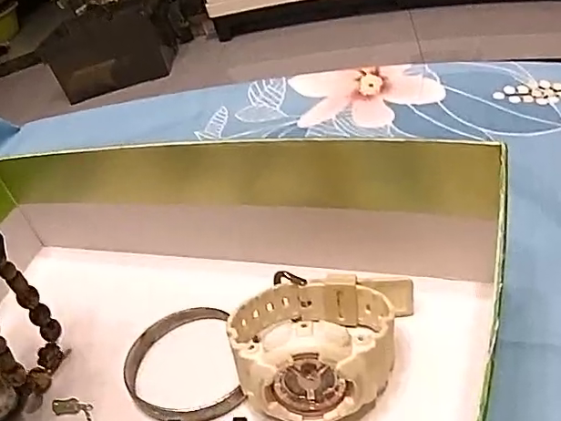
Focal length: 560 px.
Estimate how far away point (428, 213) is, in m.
0.21
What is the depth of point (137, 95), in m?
1.64
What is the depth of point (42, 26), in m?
2.83
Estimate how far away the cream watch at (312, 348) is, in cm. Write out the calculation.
Real span ~ 5.8 cm
Endpoints: (232, 347), (394, 351)
Span in the image = sqrt((394 - 232)**2 + (351 - 347)**2) = 162 px
Depth = focal length * real span / span in the image = 560 * 5.8 / 162 = 20.0 cm
